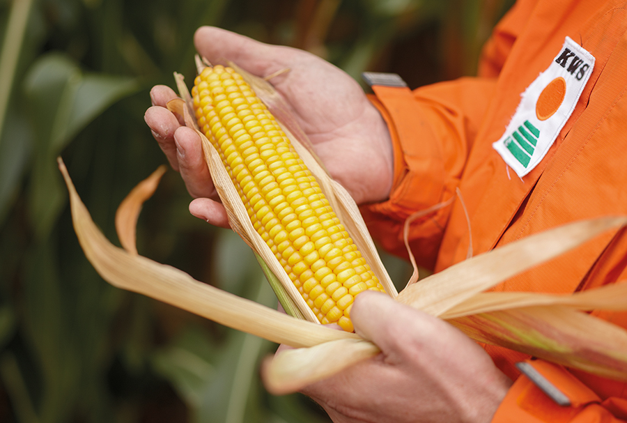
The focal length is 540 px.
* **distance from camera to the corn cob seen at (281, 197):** 0.338 m
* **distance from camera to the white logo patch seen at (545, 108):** 0.326 m
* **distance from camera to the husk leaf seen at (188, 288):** 0.280 m
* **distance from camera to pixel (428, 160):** 0.402 m
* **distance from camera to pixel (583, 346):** 0.260 m
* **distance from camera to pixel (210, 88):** 0.371 m
